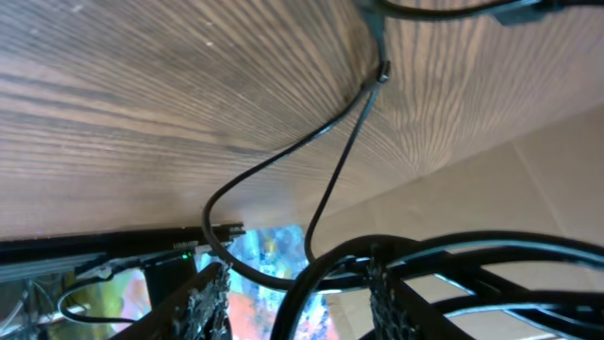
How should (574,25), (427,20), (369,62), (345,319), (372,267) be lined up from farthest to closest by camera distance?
(345,319) > (574,25) > (369,62) > (427,20) > (372,267)

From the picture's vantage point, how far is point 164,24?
4.10 inches

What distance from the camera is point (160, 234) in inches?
14.46

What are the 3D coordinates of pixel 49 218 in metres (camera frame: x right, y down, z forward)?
(-0.190, 0.036, 0.227)

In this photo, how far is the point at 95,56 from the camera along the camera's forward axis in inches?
4.20

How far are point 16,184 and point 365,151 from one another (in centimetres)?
30.0

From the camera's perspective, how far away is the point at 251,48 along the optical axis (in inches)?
5.13

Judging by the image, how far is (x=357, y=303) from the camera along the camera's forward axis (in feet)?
2.85

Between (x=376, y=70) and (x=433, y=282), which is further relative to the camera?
(x=433, y=282)

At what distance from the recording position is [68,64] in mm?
106

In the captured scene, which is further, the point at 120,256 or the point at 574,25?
the point at 120,256

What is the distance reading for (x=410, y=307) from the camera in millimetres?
67

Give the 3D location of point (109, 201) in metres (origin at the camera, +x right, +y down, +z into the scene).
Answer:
(-0.150, 0.024, 0.235)

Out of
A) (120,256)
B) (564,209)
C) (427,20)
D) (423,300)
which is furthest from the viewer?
(564,209)

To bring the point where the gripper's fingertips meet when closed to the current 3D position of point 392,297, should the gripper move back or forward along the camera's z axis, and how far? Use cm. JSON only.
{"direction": "back", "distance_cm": 2.1}

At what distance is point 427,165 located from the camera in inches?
25.34

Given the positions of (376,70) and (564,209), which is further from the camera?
(564,209)

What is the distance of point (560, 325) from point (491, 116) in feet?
1.29

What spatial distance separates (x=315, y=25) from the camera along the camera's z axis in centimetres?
13.1

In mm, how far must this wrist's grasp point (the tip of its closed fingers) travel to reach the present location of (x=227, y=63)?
95

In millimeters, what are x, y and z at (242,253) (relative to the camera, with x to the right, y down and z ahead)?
(-186, 254, 939)

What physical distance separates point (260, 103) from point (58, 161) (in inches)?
4.38

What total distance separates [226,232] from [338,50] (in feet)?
1.30

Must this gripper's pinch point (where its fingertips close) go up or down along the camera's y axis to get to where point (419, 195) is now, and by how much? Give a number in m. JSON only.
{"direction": "down", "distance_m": 0.031}

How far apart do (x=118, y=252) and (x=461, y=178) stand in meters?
0.76

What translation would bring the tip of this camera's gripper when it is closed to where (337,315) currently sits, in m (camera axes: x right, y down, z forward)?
(0.102, 0.391, 0.798)

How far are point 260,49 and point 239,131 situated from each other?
75 millimetres
